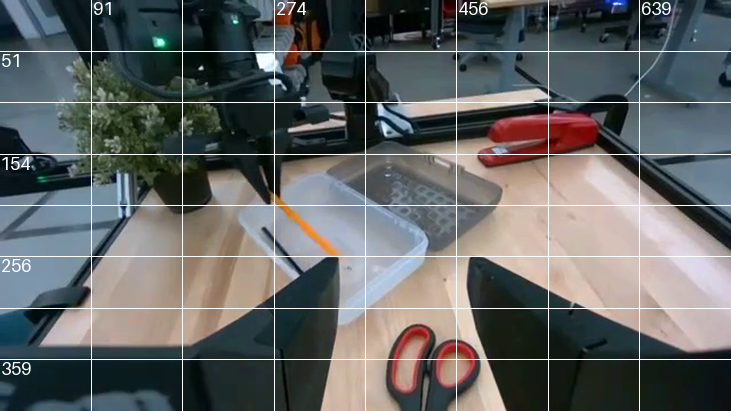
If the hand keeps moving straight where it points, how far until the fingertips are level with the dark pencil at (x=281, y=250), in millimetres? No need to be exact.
301 mm
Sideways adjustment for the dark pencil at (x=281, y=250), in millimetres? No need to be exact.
left 114 mm
